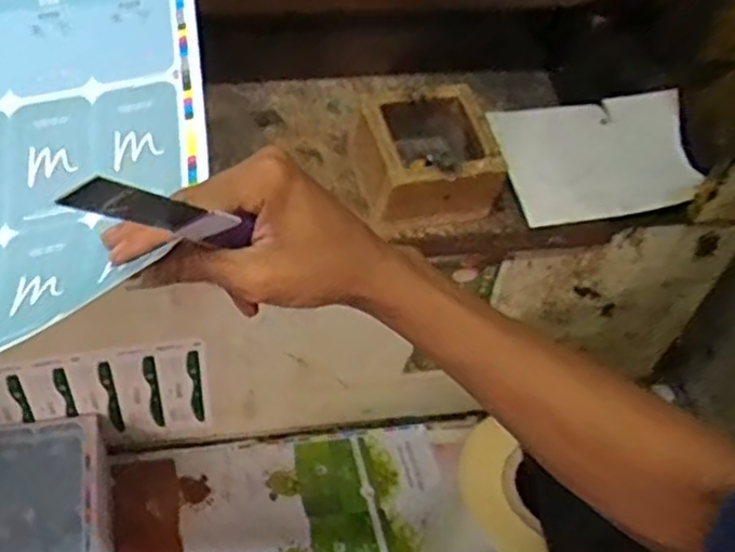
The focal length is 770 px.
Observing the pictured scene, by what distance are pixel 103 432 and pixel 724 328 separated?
93.5 centimetres

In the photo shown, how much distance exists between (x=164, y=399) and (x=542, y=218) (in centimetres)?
48.9

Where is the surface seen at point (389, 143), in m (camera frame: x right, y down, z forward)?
(0.020, -0.128, 0.753)

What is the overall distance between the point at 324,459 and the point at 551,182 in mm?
447

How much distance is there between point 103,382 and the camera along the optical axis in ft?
2.851

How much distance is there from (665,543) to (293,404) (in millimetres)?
613

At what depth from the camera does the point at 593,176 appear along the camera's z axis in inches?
36.38

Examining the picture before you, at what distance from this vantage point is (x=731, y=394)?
1269 mm

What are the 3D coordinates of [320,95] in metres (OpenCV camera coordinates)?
(-0.056, -0.210, 0.896)

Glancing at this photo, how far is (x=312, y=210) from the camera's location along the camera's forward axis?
1.263 feet

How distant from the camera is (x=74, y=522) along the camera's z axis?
0.796 metres

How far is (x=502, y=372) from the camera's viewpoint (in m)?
0.417

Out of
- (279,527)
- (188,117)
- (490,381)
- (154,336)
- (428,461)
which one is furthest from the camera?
(428,461)

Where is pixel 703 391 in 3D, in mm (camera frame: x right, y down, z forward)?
(530, 185, 1306)

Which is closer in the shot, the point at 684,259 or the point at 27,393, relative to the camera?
the point at 27,393

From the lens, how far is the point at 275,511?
3.091 feet

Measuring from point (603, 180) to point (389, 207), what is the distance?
12.02 inches

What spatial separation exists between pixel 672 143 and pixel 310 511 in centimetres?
61.4

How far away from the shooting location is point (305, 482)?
977 mm

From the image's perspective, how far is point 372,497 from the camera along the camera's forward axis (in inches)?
38.73

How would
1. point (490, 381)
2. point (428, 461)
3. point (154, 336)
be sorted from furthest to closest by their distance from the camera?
point (428, 461), point (154, 336), point (490, 381)

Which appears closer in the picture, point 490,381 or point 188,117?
point 490,381
